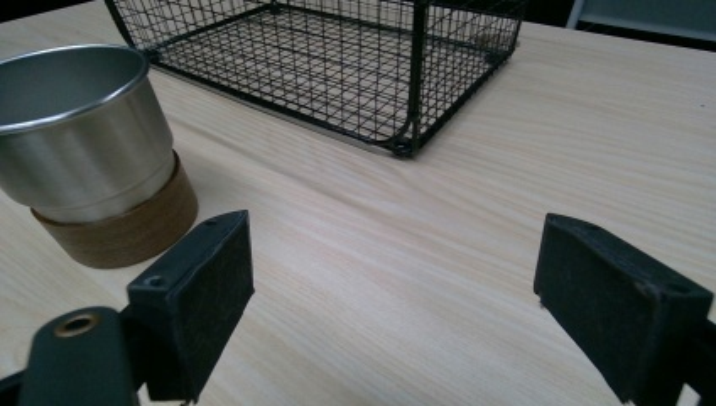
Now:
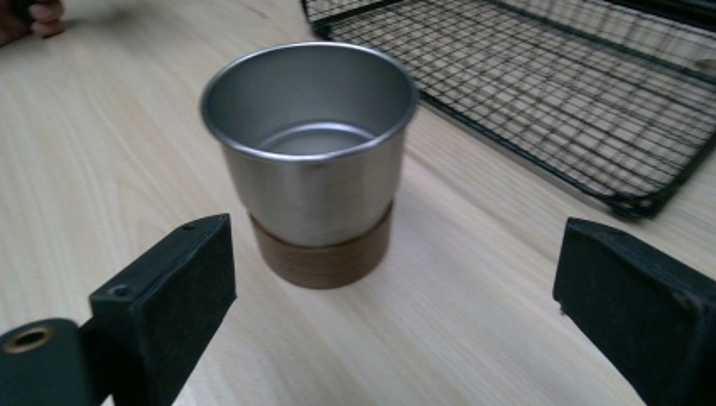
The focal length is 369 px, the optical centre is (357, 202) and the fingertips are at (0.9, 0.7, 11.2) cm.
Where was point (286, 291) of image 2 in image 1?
[90, 276]
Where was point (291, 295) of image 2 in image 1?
[95, 278]
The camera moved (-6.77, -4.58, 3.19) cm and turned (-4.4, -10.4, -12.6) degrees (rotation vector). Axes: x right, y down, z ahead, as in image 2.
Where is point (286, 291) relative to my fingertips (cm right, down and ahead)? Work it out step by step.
Same point in image 1: (90, 276)
Lens distortion: small
Corrected for the turn = (90, 276) rotated by (4.4, 10.4, 12.6) degrees = (177, 195)
Shift in x = 177 - 286 = -109 px
Pixels from centre = 177 - 357 = -180 px
Depth = (focal length × move right - pixels from centre × move ahead) / shift = (369 × (-6.77) - (-180) × 3.19) / (-109) = (-2498.13 - (-574.2)) / (-109) = -1923.93 / (-109) = 17.7 cm
Right of the camera = (x - centre x) × depth / focal length = (286 - 357) × 17.7 / 369 = -3.4 cm
Down from the camera = (y - centre y) × depth / focal length = (291 - 202) × 17.7 / 369 = 4.3 cm
Offset = (right, down, depth) - fingertips = (-3.4, 4.3, 17.7) - (0.9, 0.7, 11.2) = (-4.3, 3.6, 6.5) cm
If I closed now, would that point be between the fingertips? no
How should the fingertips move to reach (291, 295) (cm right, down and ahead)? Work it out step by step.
Same point in image 1: (95, 278)
Lens distortion: small
Corrected for the turn = (95, 278) rotated by (4.4, 10.4, 12.6) degrees = (180, 197)
Shift in x = 180 - 291 = -111 px
Pixels from centre = 180 - 357 = -177 px
Depth = (focal length × move right - pixels from centre × move ahead) / shift = (369 × (-6.77) - (-177) × 3.19) / (-111) = (-2498.13 - (-564.63)) / (-111) = -1933.5 / (-111) = 17.4 cm
Right of the camera = (x - centre x) × depth / focal length = (291 - 357) × 17.4 / 369 = -3.1 cm
Down from the camera = (y - centre y) × depth / focal length = (295 - 202) × 17.4 / 369 = 4.4 cm
Offset = (right, down, depth) - fingertips = (-3.1, 4.4, 17.4) - (0.9, 0.7, 11.2) = (-4.0, 3.7, 6.2) cm
If I closed now, would that point be between the fingertips? no
